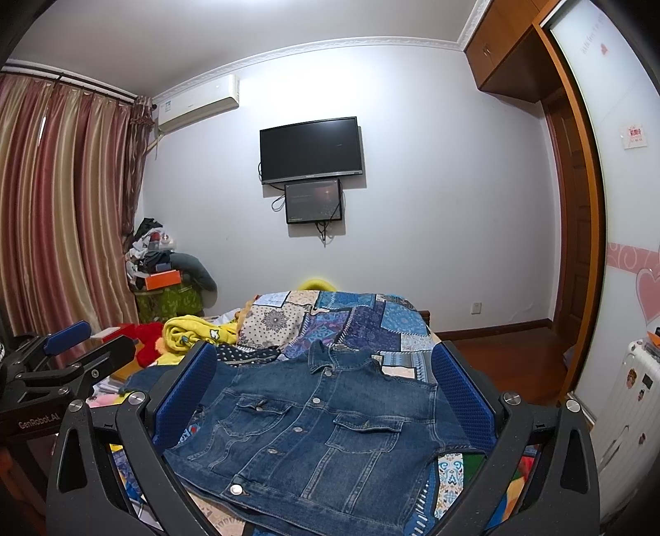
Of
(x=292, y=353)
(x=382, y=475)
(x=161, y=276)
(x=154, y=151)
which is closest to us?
(x=382, y=475)

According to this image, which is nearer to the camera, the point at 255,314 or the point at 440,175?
the point at 255,314

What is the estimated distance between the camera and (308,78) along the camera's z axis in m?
1.590

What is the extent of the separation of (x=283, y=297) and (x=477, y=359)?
1375mm

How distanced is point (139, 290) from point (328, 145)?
1801mm

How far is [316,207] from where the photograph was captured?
1715 mm

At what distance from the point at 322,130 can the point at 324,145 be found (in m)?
0.119

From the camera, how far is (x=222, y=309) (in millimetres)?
2066

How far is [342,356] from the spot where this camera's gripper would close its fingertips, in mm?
561

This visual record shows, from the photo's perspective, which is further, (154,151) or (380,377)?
(154,151)

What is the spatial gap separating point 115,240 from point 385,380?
216.8cm

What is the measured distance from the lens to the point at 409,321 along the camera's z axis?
999 mm

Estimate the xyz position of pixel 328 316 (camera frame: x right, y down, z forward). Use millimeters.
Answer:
(24, 171, 985)

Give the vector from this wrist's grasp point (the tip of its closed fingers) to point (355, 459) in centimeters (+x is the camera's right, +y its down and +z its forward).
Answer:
(4.7, 23.5, 16.4)

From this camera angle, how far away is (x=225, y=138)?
178.2 cm

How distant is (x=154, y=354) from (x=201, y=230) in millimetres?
1449

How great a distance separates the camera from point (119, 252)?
1.603 m

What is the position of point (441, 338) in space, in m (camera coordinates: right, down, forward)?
(0.940, 0.516, 1.800)

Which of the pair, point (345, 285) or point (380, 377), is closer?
point (380, 377)

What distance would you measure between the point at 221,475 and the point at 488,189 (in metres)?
2.125

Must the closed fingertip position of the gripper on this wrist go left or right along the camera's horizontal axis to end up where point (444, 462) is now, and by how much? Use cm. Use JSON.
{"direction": "right", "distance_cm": 19.6}

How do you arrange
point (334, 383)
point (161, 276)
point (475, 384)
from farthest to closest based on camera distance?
point (161, 276), point (334, 383), point (475, 384)

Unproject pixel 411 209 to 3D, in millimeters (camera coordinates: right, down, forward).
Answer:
(637, -450, 1688)

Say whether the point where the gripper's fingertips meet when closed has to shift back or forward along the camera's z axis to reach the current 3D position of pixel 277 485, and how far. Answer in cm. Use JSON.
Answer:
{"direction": "forward", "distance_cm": 11.2}

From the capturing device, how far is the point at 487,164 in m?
1.516

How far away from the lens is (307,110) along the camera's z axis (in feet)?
5.407

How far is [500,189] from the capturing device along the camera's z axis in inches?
60.36
